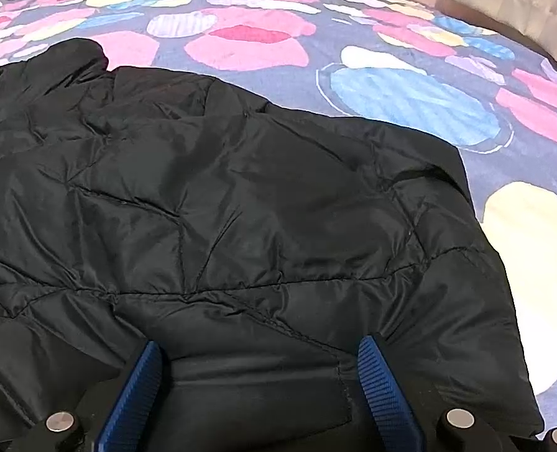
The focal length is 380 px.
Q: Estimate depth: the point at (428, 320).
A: 0.111 meters.
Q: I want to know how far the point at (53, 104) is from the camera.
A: 0.184 meters.
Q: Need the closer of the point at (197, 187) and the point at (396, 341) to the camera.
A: The point at (396, 341).
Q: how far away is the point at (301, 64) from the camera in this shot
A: 0.305 meters.
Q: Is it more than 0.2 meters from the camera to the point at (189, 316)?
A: Nope.
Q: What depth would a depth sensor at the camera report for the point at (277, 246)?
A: 0.123 meters.
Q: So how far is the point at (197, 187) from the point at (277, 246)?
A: 0.039 meters.
